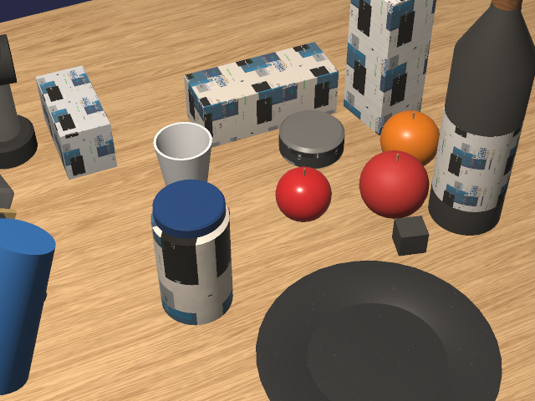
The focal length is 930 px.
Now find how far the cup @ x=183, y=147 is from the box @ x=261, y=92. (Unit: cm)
12.7 cm
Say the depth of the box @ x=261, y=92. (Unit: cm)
119.7 cm
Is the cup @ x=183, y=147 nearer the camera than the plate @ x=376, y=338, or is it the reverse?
the plate
